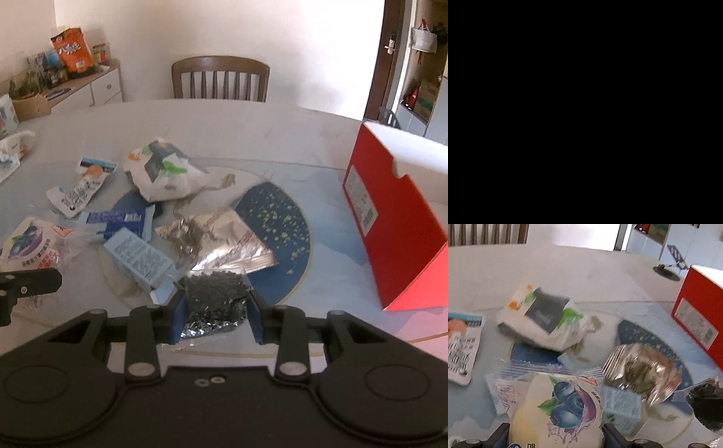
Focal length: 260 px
The distance from the camera to the blueberry pouch located at x=555, y=427 is 11.6 cm.
Of the spot at pixel x=523, y=322 and the spot at pixel x=458, y=276, the more remote from the camera is the spot at pixel x=458, y=276.
Going straight from the blueberry pouch located at x=555, y=427 to the spot at pixel x=702, y=338 covers 35.2 cm.
In this image, the depth of the spot at pixel x=702, y=338 is roughly 39.8 cm.
Given the spot at pixel x=679, y=370 and the spot at pixel x=580, y=239, the farther one from the lens is the spot at pixel x=580, y=239.
The spot at pixel x=681, y=347 is at a depth of 38.8 cm.
Taking depth into account, the spot at pixel x=458, y=276 and the spot at pixel x=523, y=322 are 20.4 cm apart.
The range from the camera to the spot at pixel x=713, y=315 is 37.5 cm.
